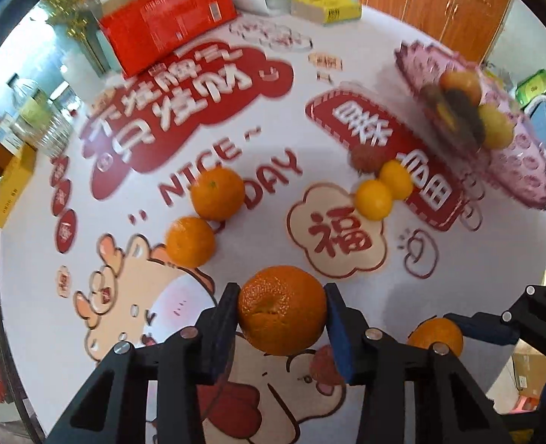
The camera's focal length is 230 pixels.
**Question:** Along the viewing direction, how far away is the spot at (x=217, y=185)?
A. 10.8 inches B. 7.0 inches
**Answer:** B.

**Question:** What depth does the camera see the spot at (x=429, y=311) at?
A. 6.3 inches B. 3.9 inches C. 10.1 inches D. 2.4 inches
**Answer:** A.

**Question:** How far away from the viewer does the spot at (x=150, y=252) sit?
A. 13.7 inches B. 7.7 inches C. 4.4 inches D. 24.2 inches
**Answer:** B.

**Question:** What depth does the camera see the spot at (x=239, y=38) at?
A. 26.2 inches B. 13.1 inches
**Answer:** B.

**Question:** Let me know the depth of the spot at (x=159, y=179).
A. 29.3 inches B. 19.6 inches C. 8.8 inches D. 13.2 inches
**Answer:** C.

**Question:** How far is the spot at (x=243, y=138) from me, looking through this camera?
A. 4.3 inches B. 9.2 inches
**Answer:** B.

